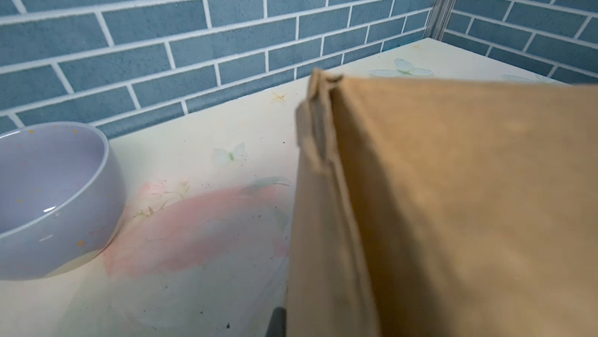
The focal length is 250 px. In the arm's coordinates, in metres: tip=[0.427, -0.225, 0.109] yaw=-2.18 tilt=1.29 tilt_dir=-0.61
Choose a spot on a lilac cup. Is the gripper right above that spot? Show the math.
Lilac cup: pixel (24, 198)
Spot straight below the gripper: below the picture
Offset right in the picture ~ -0.235 m
Offset up in the picture ~ 0.120 m
Picture right, in the arm's axes = (cos(yaw), sin(yaw)) = (cos(-2.18), sin(-2.18)) = (-0.572, -0.820)
Picture up, in the arm's axes = (-sin(yaw), cos(yaw)) = (0.820, -0.572)
Move = offset right * picture right + offset up * picture up = -0.235 * (-0.572, -0.820) + 0.120 * (0.820, -0.572) = (0.233, 0.124) m
Target = tip + move = (0.427, -0.225) + (0.233, 0.124) = (0.660, -0.101) m
Length of the move = sqrt(0.233**2 + 0.124**2) = 0.264 m
Lined up (within 0.02 m)? 0.264 >= 0.02, so no
